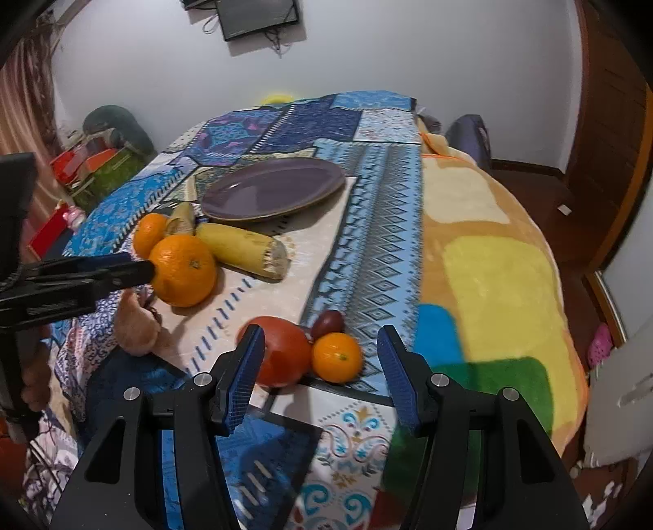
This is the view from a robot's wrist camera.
**depth from camera for the surface at <283, 67>**
approximately 0.994 m

**Which of the two, the surface at <170, 178> or the surface at <205, 88>, is further from the camera?**
the surface at <205, 88>

**Distance of the surface at <409, 95> from camera < 2 m? Return a boolean.**
true

**what depth is the surface at <244, 120> at**
approximately 0.548 m

**Please determine whether the surface at <497, 163> is closer to the camera than the surface at <186, 314>. Return a boolean.**
false

**The surface at <283, 67> to the surface at <186, 314>, how far?**
approximately 1.358 m

